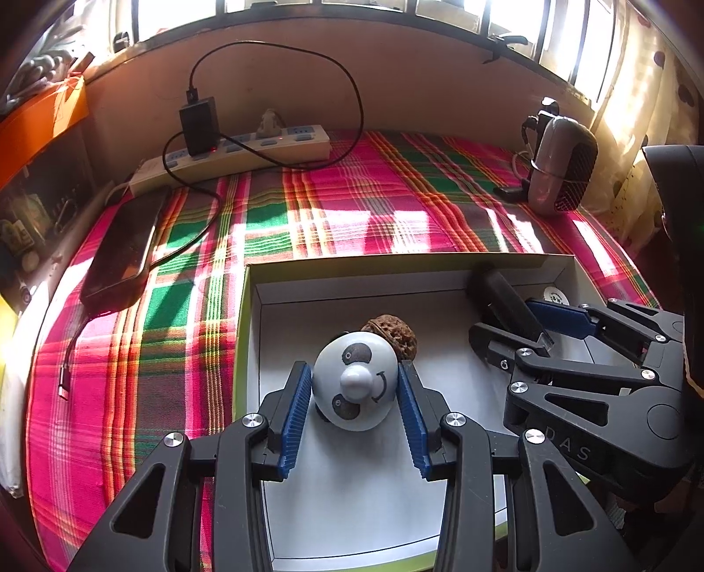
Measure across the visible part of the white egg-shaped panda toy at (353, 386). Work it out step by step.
Physical size ≈ 4.4 cm
Edge pixels: (349, 430), (359, 331)
Size in the image = √((359 − 349)² + (430 − 331)²) = 100 px
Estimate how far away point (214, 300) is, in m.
0.160
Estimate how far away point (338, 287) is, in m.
0.156
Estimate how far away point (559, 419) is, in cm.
6.3
